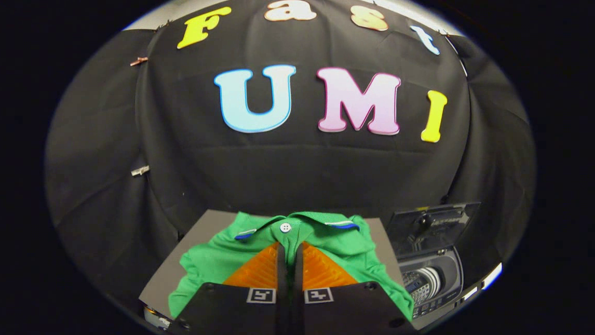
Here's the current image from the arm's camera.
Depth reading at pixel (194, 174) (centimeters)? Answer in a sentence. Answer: It's 75.8 cm away.
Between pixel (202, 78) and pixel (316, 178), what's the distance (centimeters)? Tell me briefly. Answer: Looks like 72.8 cm.
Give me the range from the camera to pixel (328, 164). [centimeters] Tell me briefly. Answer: Around 73.2 cm.
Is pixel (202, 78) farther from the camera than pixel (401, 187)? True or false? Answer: false
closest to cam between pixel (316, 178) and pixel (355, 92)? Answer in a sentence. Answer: It looks like pixel (355, 92) is nearer.
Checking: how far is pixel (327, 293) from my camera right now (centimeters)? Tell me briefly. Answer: Close to 5.9 cm.
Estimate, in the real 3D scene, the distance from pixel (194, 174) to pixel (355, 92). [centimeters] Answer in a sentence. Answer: That's roughly 86.8 cm.
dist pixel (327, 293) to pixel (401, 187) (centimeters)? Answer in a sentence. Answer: The distance is about 86.5 cm.
